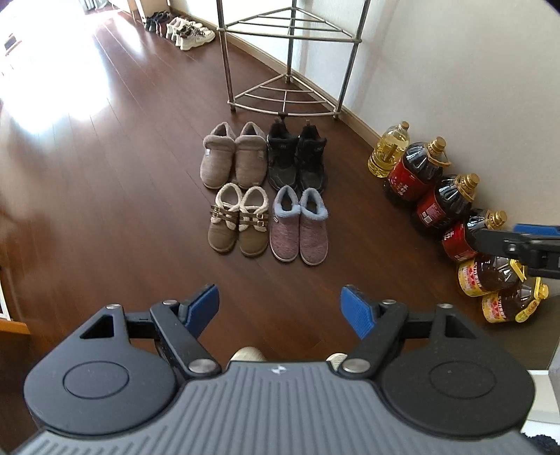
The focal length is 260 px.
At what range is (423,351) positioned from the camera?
62 mm

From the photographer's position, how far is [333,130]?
3.664 feet

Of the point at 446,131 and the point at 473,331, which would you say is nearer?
the point at 473,331

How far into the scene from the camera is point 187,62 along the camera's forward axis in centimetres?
128.7

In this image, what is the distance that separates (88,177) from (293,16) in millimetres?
1179

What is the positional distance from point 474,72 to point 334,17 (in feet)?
1.83

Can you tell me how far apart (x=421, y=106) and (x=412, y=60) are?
0.17 metres

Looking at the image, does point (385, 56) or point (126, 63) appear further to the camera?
point (126, 63)

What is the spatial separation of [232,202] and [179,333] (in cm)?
84.0

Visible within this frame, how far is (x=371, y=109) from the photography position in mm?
956

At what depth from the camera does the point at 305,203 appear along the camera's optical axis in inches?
33.83

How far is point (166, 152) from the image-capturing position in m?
1.04

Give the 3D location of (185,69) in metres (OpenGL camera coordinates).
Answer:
(-0.552, 0.933, -1.260)

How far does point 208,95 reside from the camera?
1.17 metres

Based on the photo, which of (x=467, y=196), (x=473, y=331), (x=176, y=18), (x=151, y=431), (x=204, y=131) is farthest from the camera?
(x=176, y=18)

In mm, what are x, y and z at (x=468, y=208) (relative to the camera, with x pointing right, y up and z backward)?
(635, 72, -725)

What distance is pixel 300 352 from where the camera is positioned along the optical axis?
2.635 ft

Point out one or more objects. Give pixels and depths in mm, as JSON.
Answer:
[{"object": "metal corner rack", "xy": [287, 94], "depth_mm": 1186}]
